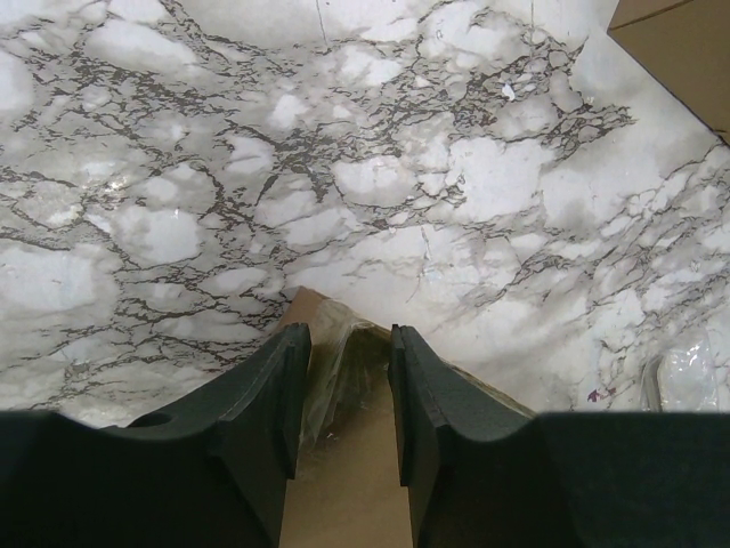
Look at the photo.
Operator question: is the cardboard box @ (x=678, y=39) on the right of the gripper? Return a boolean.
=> True
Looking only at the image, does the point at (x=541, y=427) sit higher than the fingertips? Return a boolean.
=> False.
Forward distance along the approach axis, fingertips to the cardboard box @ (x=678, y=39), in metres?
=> 0.151 metres or so.
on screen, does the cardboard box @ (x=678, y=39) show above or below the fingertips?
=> The cardboard box @ (x=678, y=39) appears above the fingertips in the photo.
